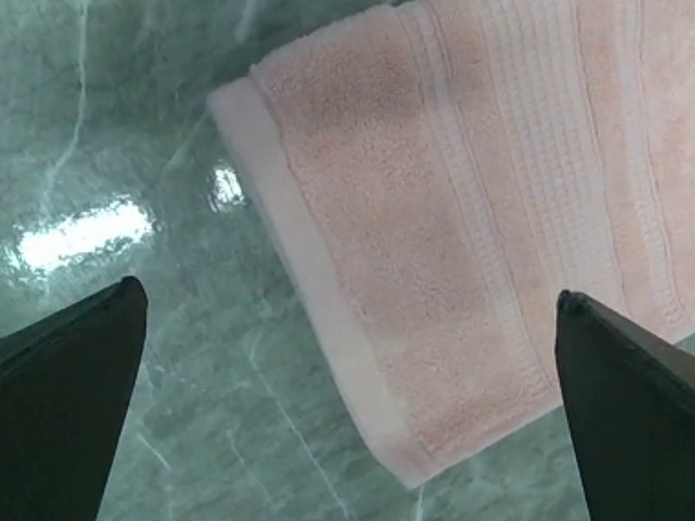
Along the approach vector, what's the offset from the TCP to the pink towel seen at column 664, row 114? Counting only the direction the gripper points, the pink towel seen at column 664, row 114 is ahead of the jaw tips by 11.8 cm.
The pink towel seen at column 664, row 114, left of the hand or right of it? The pink towel seen at column 664, row 114 lies to the gripper's right.
